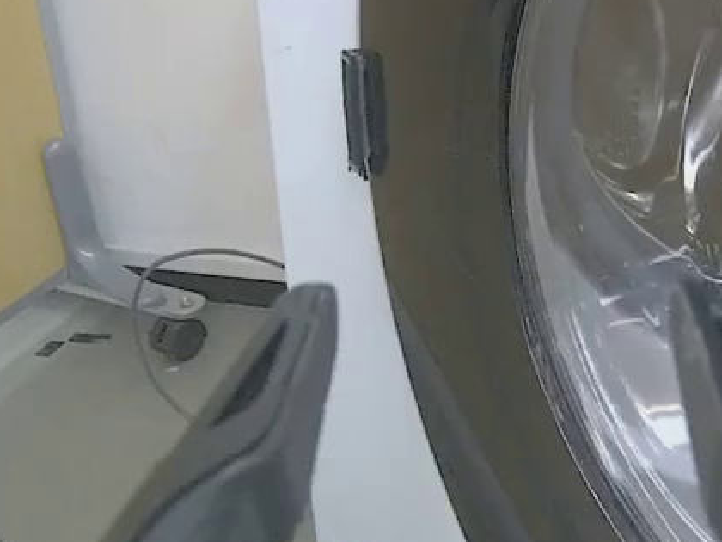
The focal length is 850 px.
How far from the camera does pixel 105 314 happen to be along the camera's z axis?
1228 mm

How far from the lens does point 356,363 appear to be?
0.512 metres

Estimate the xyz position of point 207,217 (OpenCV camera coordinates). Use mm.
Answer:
(-198, -69, 1156)

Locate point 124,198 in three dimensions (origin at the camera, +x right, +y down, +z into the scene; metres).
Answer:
(-0.306, -0.094, 1.178)

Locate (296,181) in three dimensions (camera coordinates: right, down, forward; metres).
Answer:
(-0.034, -0.047, 0.465)

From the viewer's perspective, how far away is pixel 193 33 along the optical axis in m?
1.033

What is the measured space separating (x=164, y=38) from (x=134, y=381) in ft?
1.346

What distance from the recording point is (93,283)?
117.6 centimetres

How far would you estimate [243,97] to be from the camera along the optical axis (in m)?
1.048

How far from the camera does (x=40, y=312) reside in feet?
3.839

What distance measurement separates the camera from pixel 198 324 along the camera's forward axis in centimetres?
112.0

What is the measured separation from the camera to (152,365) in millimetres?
1103

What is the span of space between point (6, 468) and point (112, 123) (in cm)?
43.3

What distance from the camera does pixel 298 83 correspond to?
439 mm
